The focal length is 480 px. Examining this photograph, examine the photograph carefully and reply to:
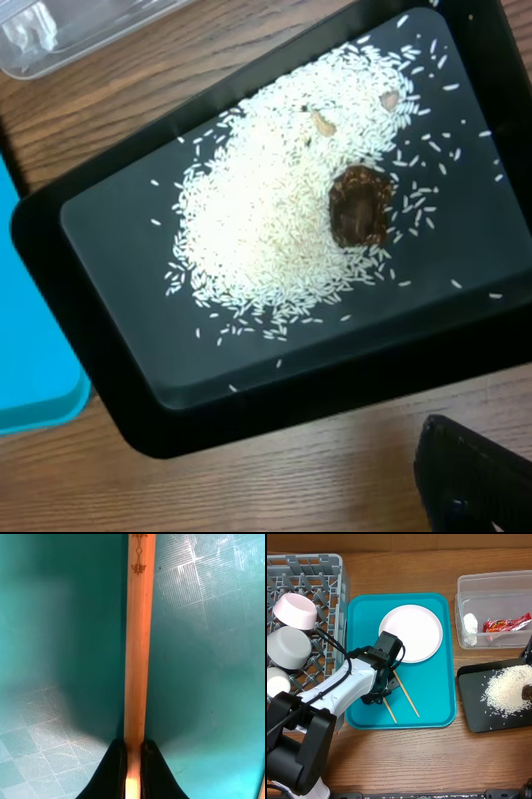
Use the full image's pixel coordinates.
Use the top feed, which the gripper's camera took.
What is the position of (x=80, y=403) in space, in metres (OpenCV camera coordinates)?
(-0.134, 0.101, 0.331)

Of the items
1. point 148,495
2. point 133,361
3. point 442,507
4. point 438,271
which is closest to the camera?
point 442,507

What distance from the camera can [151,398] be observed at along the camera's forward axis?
0.329m

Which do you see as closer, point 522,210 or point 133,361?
point 522,210

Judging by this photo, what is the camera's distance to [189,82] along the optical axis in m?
0.269

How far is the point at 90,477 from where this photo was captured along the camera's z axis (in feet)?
1.213

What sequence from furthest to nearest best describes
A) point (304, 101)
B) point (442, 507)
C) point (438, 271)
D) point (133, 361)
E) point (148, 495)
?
point (148, 495), point (133, 361), point (438, 271), point (304, 101), point (442, 507)

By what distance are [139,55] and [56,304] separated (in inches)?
6.24

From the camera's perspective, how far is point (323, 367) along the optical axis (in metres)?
0.308

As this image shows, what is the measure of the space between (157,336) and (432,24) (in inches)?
9.26

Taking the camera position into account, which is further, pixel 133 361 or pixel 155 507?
pixel 155 507

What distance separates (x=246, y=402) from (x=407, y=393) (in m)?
0.101

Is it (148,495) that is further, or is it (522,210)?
(148,495)

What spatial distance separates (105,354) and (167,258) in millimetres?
77

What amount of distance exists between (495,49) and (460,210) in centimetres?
7.9

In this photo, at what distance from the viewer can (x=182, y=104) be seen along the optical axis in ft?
0.896

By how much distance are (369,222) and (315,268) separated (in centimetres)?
4.0

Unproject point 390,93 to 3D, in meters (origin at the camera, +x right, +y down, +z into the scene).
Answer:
(0.062, -0.088, 0.257)

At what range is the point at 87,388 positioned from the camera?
0.330 metres

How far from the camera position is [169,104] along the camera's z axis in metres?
0.274

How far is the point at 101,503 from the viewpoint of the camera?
37.6cm

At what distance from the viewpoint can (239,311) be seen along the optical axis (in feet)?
1.000

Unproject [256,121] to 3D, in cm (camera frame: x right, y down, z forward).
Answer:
(-0.6, -8.0, 26.8)
